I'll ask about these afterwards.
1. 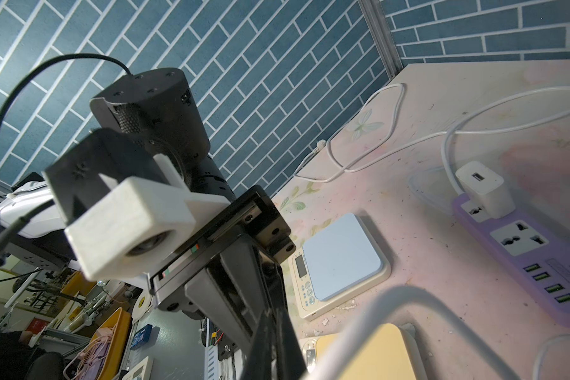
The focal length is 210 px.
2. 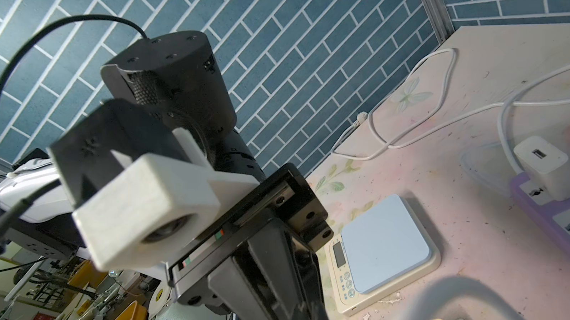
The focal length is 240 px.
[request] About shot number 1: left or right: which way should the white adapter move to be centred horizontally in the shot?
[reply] left
